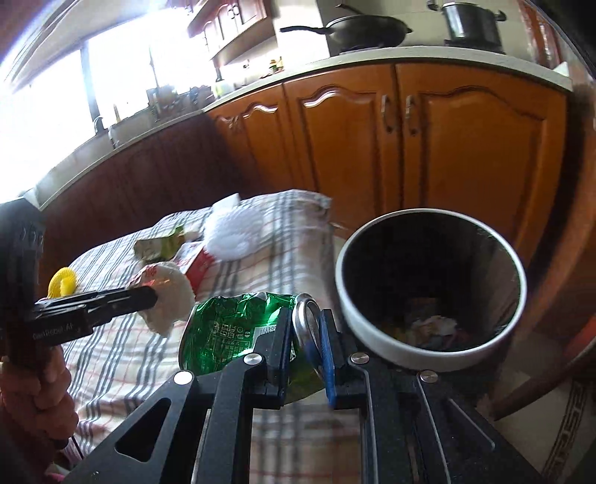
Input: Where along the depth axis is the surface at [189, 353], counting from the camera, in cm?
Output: around 11.8 centimetres
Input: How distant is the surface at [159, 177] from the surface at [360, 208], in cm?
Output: around 130.3 centimetres
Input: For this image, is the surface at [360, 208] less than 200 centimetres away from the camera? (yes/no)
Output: yes
